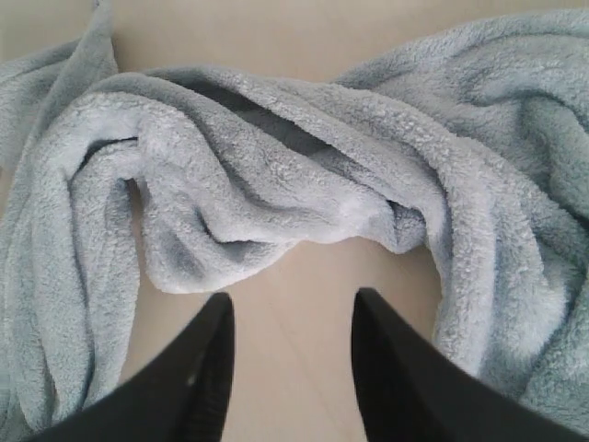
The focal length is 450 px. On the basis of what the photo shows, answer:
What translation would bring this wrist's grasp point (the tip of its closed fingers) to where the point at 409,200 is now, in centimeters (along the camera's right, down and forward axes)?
(6.1, -3.2, 11.4)

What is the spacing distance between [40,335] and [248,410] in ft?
0.46

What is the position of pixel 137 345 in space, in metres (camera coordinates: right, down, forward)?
(-0.098, 0.092, 0.288)

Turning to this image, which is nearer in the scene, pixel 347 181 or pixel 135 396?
pixel 135 396

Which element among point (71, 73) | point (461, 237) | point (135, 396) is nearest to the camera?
point (135, 396)

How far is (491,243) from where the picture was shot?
0.728 ft

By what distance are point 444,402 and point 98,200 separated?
0.25 metres

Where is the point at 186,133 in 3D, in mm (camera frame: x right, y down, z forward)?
(-60, -37, 255)

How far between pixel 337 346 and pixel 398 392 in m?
0.18

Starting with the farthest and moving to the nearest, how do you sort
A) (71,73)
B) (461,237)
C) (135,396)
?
1. (71,73)
2. (461,237)
3. (135,396)

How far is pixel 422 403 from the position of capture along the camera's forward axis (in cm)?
6.9

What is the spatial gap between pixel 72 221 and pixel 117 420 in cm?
23.7

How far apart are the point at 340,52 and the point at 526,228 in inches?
6.18

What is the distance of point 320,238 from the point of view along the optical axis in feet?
0.83

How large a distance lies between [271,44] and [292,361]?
207 millimetres

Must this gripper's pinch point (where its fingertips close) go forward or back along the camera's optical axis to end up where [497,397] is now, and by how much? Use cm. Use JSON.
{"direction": "back", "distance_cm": 4.9}

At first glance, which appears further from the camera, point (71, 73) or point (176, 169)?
point (71, 73)

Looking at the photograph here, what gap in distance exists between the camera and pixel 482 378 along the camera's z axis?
22.6 cm

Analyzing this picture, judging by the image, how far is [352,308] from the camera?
0.26 m

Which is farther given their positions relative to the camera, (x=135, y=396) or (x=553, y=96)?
(x=553, y=96)

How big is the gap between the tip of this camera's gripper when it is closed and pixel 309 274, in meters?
0.15

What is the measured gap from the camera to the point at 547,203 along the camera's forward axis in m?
0.24

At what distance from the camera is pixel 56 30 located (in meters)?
0.37

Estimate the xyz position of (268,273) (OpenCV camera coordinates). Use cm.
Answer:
(-1.5, 4.4, 27.5)

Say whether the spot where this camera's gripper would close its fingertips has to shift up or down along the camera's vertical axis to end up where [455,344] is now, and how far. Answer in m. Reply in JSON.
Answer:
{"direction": "down", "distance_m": 0.039}

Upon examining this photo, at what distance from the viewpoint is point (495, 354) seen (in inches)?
8.91

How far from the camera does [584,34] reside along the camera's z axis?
0.26 m
